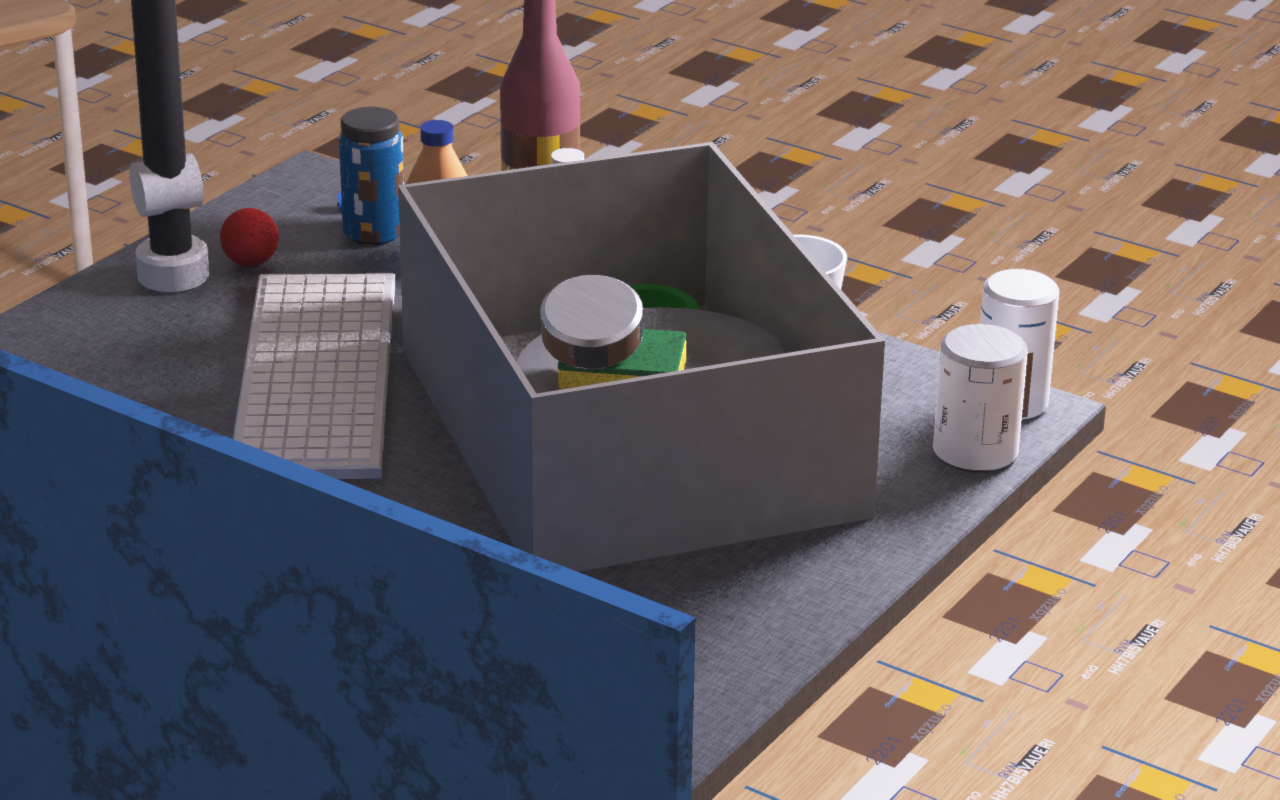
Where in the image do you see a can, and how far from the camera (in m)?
(979, 398), 2.451 m

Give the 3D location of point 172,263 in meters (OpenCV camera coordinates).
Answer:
(-0.444, -0.130, 2.742)

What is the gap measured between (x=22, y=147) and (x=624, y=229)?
8.083 ft

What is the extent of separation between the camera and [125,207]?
470.3 centimetres

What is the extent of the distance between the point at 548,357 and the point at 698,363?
0.129 m

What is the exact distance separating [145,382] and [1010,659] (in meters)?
1.407

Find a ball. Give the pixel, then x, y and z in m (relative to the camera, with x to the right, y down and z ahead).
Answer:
(249, 237), at (-0.375, -0.156, 2.774)

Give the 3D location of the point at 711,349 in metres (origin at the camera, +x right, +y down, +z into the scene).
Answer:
(0.062, -0.044, 2.509)

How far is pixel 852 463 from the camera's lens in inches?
94.18

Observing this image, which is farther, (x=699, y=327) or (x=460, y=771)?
(x=699, y=327)

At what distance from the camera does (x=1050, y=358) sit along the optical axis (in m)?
2.553

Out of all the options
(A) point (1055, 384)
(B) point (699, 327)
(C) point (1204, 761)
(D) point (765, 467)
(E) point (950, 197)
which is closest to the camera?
(D) point (765, 467)

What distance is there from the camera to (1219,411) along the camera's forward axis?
4.171 meters

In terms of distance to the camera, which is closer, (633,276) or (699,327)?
(699,327)

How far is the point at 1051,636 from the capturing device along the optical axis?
144.56 inches

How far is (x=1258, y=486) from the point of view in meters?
3.993

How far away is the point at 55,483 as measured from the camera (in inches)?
91.53

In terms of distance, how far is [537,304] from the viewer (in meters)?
2.684

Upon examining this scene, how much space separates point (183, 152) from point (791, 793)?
1141 mm
